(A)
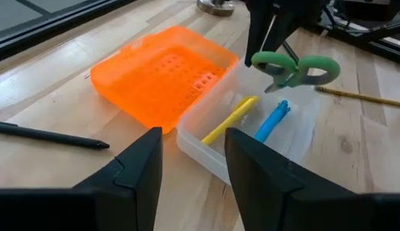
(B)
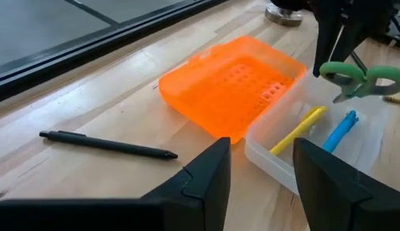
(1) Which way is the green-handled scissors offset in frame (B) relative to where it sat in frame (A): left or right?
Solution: Right.
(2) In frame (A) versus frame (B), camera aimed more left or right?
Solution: Right.
